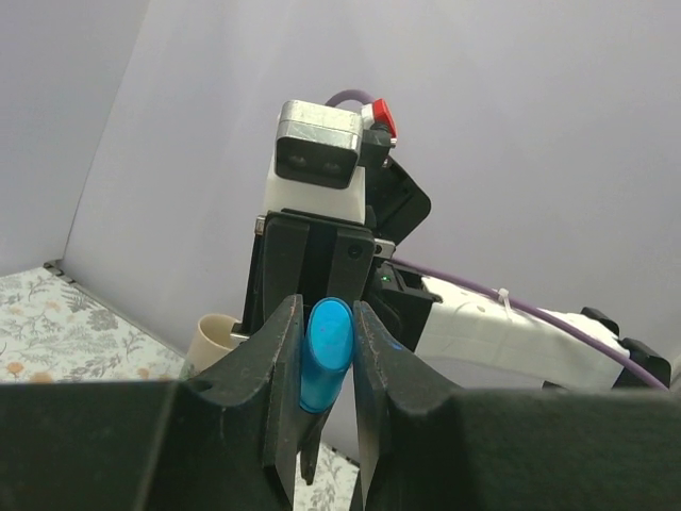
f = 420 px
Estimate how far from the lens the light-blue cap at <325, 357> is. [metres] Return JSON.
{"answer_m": 0.119}

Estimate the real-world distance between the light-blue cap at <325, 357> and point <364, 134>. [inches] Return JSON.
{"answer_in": 5.3}

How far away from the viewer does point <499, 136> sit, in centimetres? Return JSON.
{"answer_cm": 59.8}

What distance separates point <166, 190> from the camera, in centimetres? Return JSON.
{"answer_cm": 77.6}

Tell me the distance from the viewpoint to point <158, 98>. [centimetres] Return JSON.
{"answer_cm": 74.1}

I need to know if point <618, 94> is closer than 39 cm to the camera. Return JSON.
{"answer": false}

